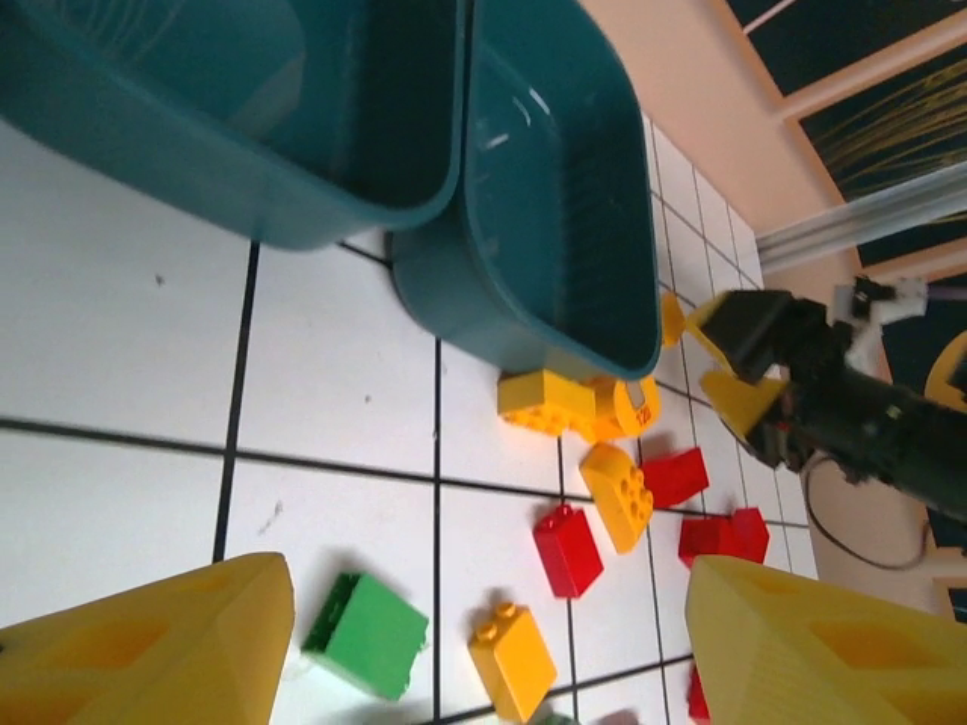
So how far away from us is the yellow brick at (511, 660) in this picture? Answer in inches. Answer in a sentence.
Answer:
Along the camera's viewing axis, the yellow brick at (511, 660) is 10.4 inches out.
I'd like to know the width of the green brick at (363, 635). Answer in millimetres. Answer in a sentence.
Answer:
For the green brick at (363, 635), the width is 41 millimetres.
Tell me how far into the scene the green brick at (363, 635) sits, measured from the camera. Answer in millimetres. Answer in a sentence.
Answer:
The green brick at (363, 635) is at a depth of 214 millimetres.
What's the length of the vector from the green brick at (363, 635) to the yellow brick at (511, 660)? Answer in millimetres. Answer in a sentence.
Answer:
From the green brick at (363, 635) to the yellow brick at (511, 660) it is 83 millimetres.
